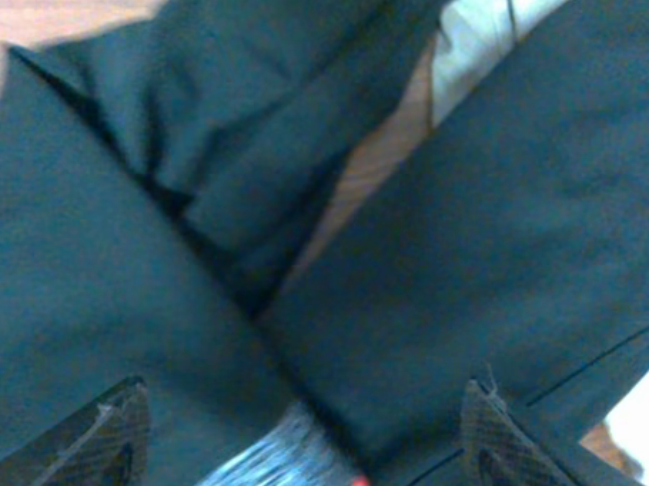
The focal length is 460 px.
**What's the camera's distance to the point at (484, 453), in centimeters? No need to be exact. Number only.**
8

**What distance separates the point at (564, 243) from the camera, in centimeters? No need to be exact. Number only.**
21

**Which is at less depth: the point at (300, 171) or the point at (101, 351)?**
point at (101, 351)

**distance the point at (401, 355) and the point at (564, 243)
Give it in centimeters. No need to be exact. Number only.**
9

**camera to the point at (401, 355) distance pls
Give it in centimeters. No need to be exact. Number only.**
19

**Checking: how far is the point at (390, 391) from my camera right now, in centimeters? No need to be exact. Number only.**
19

**Can you tell how far the point at (84, 154) is from the camera, in centimeters? No need to be exact. Number only.**
20

**Work out how far the point at (101, 351) is from the point at (300, 171). Give it in centimeters. No need to be exact. Number only.**
11

